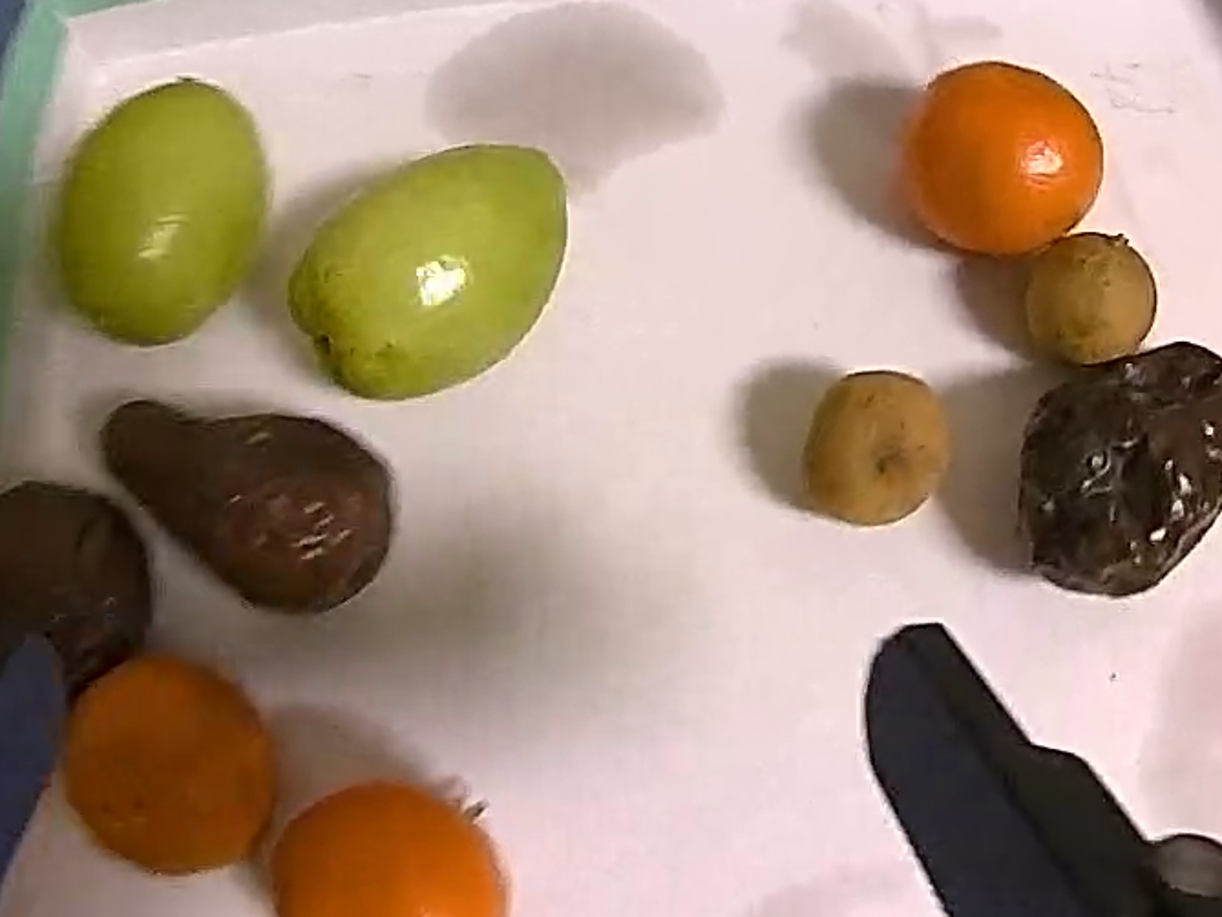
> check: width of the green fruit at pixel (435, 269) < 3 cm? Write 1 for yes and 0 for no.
0
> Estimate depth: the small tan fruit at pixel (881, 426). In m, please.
0.168 m
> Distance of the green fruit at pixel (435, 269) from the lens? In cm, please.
18.4 cm
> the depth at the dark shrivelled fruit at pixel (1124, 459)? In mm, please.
151 mm
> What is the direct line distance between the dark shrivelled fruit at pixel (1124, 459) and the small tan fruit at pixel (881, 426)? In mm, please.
40 mm
